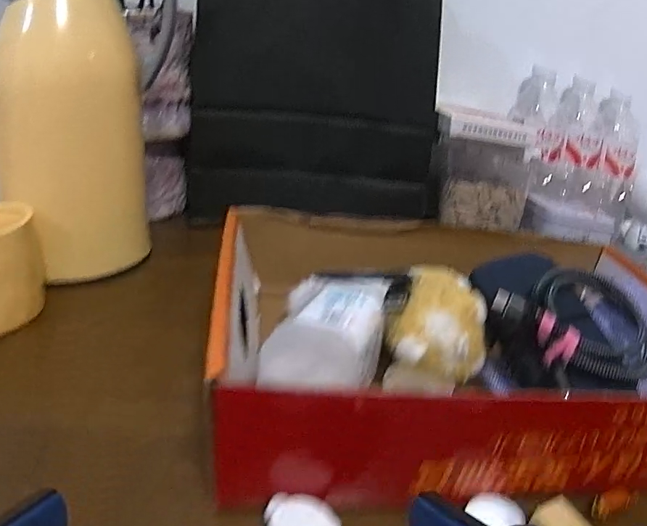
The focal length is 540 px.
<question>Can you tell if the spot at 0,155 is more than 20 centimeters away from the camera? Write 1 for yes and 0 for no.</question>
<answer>1</answer>
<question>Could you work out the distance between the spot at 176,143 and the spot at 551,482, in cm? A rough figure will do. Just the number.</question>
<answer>49</answer>
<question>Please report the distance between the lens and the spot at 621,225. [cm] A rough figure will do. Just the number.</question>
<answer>69</answer>
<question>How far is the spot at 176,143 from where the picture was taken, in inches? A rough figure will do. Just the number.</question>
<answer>22</answer>
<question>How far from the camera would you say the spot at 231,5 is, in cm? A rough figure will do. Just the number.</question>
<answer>51</answer>
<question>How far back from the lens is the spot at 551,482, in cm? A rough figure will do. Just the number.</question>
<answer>23</answer>
